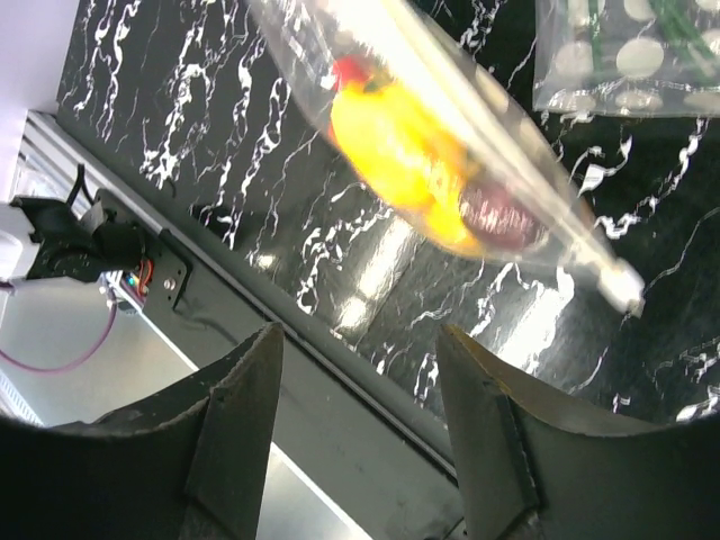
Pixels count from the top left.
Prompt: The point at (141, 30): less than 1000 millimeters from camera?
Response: Yes.

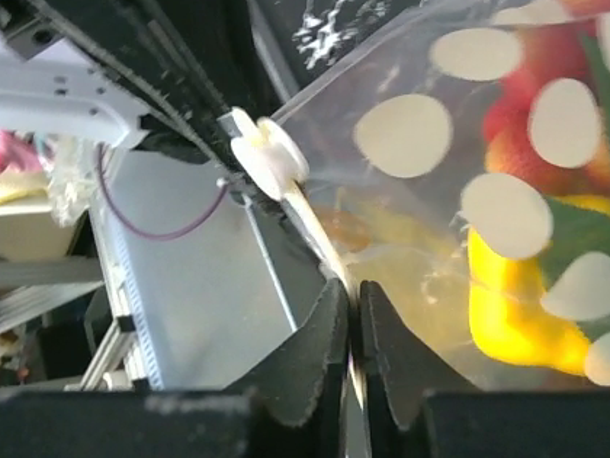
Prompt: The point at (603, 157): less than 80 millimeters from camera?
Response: No.

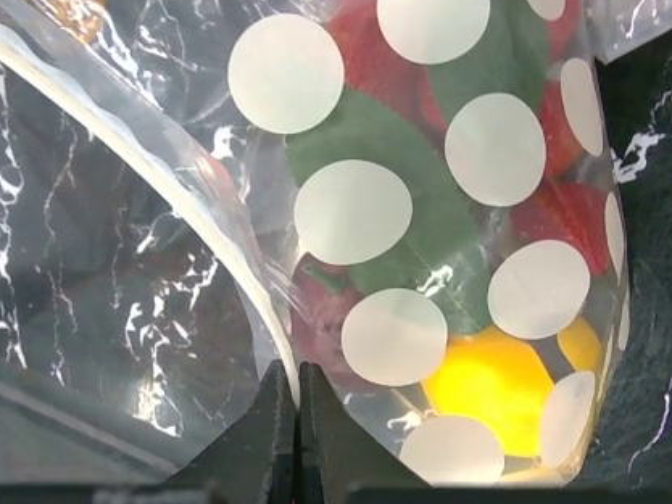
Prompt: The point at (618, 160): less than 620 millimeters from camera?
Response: Yes.

